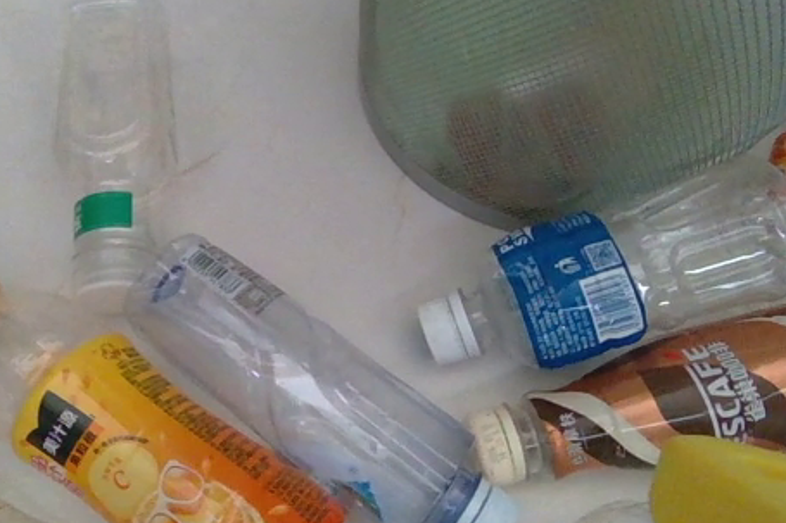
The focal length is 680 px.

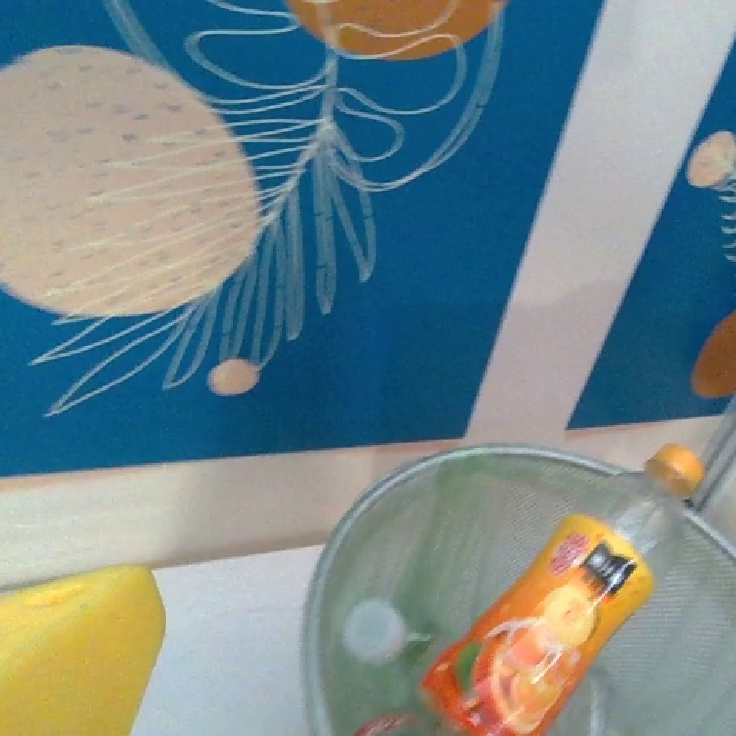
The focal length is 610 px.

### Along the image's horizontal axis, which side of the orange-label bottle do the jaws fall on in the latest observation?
left

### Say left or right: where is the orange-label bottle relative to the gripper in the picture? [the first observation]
left

